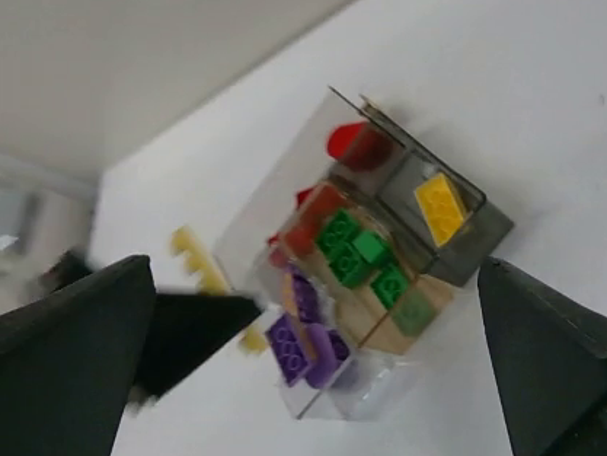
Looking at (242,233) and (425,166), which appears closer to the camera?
(425,166)

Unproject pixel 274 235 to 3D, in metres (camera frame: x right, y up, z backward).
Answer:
(-0.033, -0.008, -0.670)

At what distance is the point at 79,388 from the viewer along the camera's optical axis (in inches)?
4.46

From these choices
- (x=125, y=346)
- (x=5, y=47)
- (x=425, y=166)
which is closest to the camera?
(x=125, y=346)

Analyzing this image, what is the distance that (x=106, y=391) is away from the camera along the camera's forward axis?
0.414ft

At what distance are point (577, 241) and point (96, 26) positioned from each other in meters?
0.645

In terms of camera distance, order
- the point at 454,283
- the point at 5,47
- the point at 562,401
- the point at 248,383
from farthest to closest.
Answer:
the point at 5,47 > the point at 248,383 > the point at 454,283 > the point at 562,401

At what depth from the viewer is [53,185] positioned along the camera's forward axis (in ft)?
3.444

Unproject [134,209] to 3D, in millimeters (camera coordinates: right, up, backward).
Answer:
(-270, 31, -933)

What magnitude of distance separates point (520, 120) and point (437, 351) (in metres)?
0.219

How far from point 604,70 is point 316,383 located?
0.367 m

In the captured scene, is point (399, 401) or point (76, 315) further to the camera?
point (399, 401)

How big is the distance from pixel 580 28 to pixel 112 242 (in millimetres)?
748

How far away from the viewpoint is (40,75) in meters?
0.832

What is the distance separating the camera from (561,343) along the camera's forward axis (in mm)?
95

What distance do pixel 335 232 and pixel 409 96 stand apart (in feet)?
0.551

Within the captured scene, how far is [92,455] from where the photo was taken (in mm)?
120

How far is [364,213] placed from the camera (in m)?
0.561

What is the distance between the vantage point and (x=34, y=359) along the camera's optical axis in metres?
0.097

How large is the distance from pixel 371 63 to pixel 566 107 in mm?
257

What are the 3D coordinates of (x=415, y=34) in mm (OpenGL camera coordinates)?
(127, 219, -629)

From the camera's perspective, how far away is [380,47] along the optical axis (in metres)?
0.664

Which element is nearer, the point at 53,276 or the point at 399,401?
the point at 53,276
